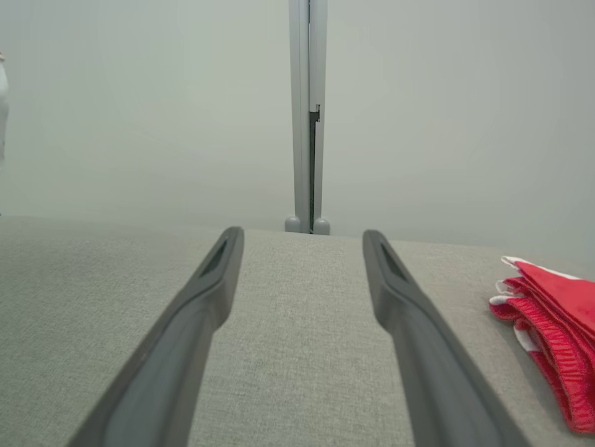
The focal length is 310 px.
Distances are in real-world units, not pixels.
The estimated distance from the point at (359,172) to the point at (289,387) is 0.501 m.
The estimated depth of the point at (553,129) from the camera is 0.529 m.
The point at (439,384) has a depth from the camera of 0.060 m.
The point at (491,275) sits 0.341 m from the camera.
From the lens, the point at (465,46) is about 0.503 m away.
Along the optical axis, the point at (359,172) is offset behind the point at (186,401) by 0.582 m.
